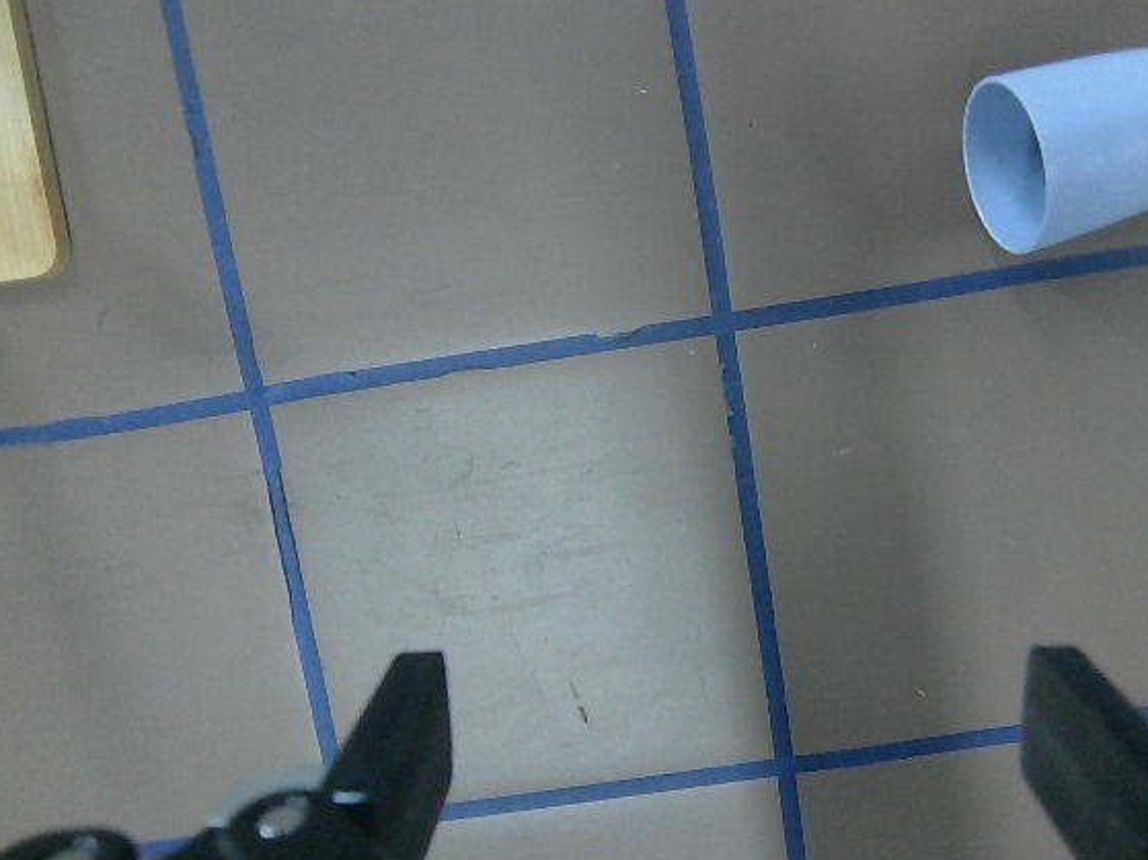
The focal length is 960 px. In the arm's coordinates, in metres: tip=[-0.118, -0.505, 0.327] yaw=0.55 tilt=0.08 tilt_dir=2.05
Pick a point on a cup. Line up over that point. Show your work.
Cup: at (1081, 142)
Going straight down, the gripper lands at: (699, 432)
Error right in the image ≈ 0.156 m
Error up in the image ≈ 0.126 m
Image right, in the arm's axes = (cos(yaw), sin(yaw)) = (cos(0.55), sin(0.55)) = (0.853, 0.523)
Image up, in the arm's axes = (-sin(yaw), cos(yaw)) = (-0.523, 0.853)
Move = error right × image right + error up × image up = 0.156 × (0.853, 0.523) + 0.126 × (-0.523, 0.853) = (0.067, 0.189) m
New position = tip + move = (-0.118, -0.505) + (0.067, 0.189) = (-0.051, -0.316) m
Length of the move = √(0.067² + 0.189²) = 0.201 m
Lined up already (within 0.02 m)? 0.201 ≥ 0.02, so no
